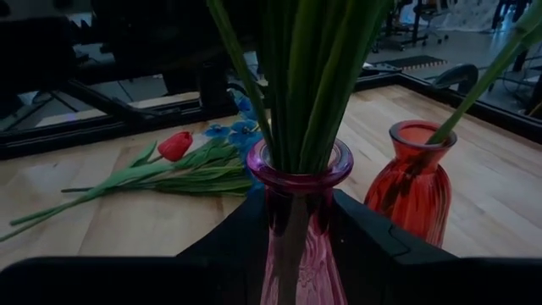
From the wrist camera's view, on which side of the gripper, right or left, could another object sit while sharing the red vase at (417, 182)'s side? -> Right.
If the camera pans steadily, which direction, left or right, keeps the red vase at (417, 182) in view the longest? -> Right.
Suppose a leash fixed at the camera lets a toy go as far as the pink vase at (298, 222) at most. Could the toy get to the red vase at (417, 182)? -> No.
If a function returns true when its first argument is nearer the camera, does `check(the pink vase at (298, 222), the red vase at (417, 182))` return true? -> Yes.
